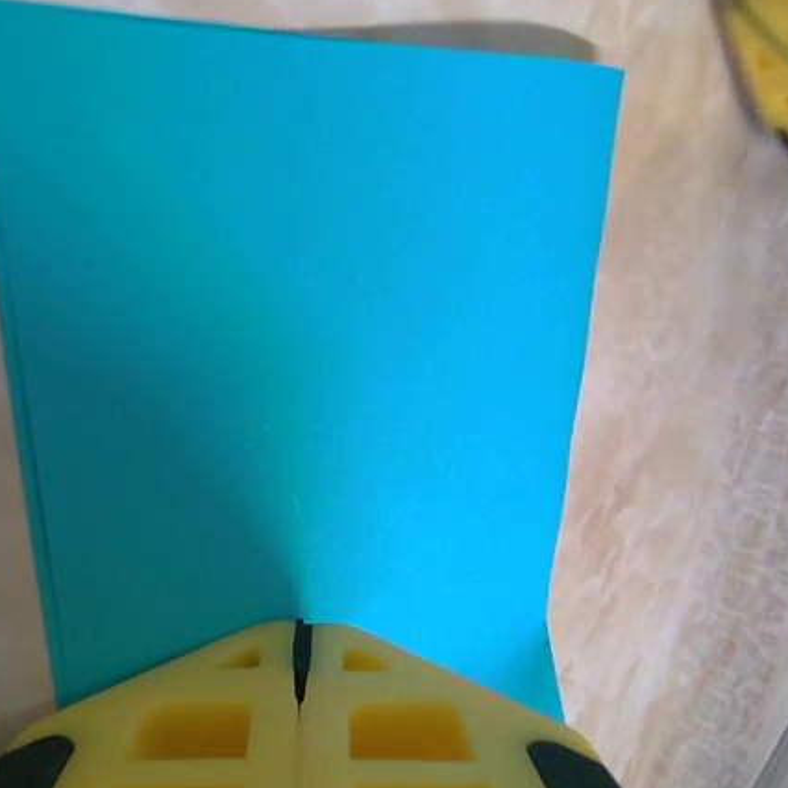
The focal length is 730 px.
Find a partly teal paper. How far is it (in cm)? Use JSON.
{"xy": [293, 261], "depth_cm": 6.9}
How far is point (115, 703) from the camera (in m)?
0.070
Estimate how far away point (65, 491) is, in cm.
6.0
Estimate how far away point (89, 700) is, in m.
0.071
